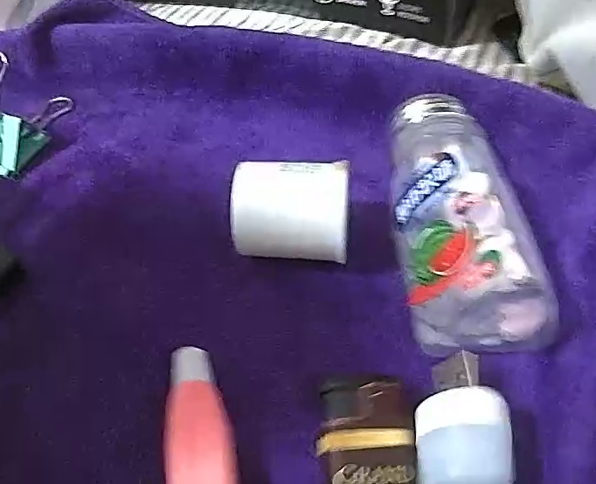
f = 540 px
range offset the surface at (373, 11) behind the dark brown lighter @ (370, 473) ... 14.5 centimetres
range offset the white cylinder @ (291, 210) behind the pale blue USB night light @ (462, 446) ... 4.1 centimetres
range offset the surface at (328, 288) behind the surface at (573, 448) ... 4.3 centimetres
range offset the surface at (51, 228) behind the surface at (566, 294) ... 3.6 centimetres
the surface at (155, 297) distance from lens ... 16.0 centimetres
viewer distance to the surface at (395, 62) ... 18.0 centimetres
